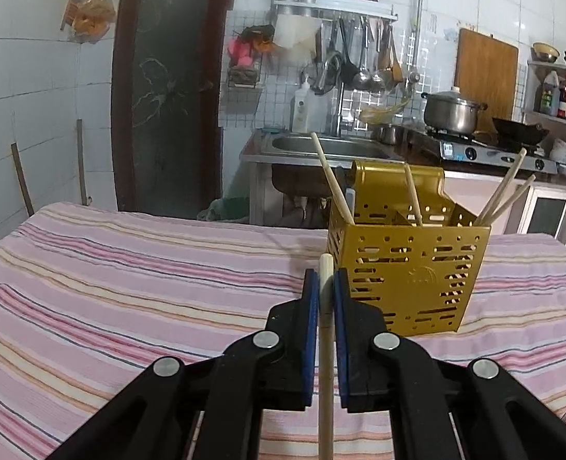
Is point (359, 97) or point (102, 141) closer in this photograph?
point (359, 97)

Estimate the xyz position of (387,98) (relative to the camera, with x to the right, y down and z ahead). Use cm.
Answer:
(51.2, -65.2, 143.2)

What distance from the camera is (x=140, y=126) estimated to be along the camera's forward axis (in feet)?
5.128

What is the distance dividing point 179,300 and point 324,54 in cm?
134.3

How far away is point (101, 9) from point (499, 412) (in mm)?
1891

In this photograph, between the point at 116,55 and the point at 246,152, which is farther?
the point at 116,55

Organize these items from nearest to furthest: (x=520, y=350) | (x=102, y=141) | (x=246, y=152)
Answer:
(x=520, y=350), (x=246, y=152), (x=102, y=141)

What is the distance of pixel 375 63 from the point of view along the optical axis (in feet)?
4.365

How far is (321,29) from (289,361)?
5.026 ft

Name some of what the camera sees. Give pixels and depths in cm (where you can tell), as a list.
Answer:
- striped counter (92, 285): 34.6 cm
- yellow holder (408, 275): 28.0 cm
- chopstick (325, 414)

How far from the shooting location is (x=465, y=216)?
0.311 metres

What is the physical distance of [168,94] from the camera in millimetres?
1491

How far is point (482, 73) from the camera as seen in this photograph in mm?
1353

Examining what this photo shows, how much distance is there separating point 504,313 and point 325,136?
124.0 cm

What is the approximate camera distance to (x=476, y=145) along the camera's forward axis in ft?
3.742

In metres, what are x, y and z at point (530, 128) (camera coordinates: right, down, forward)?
(1.103, -0.440, 1.068)

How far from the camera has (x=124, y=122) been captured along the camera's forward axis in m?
1.547

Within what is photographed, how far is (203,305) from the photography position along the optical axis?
0.345 m
